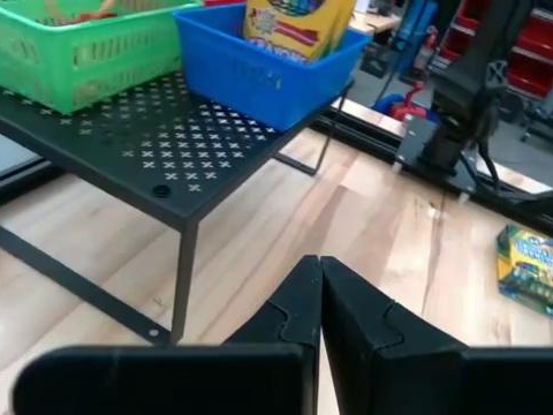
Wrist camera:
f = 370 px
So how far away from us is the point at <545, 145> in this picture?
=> 126.6 inches from the camera.
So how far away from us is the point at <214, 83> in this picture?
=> 11.0 inches from the camera.
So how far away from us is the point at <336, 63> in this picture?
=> 11.0 inches from the camera.
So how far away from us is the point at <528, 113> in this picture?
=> 129.7 inches from the camera.
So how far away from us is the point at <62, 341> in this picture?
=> 10.4 inches from the camera.
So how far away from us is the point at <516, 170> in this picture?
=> 105.2 inches from the camera.
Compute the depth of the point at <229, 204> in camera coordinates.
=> Maybe 16.5 inches.
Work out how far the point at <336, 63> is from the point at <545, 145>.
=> Looks like 148.7 inches.
